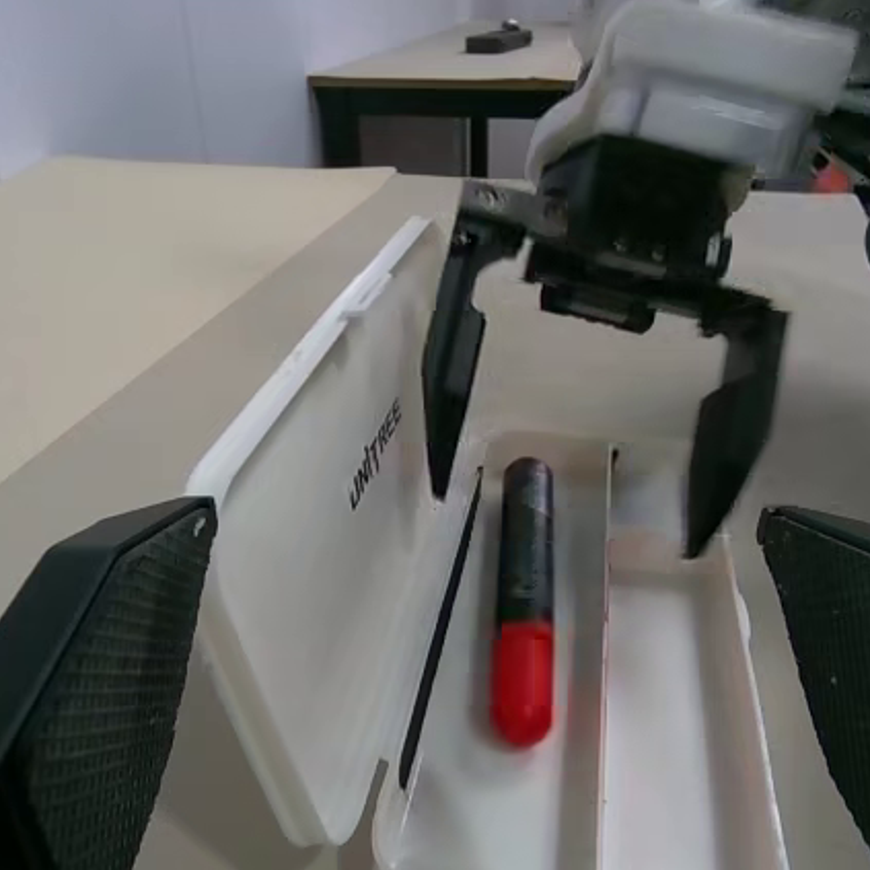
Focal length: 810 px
A grasp on the red marker requires a jaw opening of about 1.7 cm.
The distance from the camera to the red marker is 24.3 cm.
